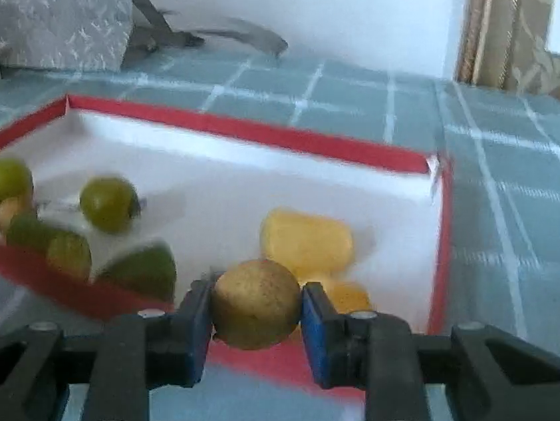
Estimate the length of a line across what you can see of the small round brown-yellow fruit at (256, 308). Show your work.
Actual span ≈ 2.5 cm
Edges: (256, 260), (256, 350)
Apparent span = 350 - 260 = 90 px
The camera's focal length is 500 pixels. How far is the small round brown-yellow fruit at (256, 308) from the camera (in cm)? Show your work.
Distance from the camera = focal length · actual span / apparent span = 500 · 2.5 / 90 = 13.9 cm
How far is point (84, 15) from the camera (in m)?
0.56
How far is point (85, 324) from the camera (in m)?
0.23
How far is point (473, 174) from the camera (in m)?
0.40
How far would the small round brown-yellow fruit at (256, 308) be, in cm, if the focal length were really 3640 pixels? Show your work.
Distance from the camera = focal length · actual span / apparent span = 3640 · 2.5 / 90 = 101.1 cm
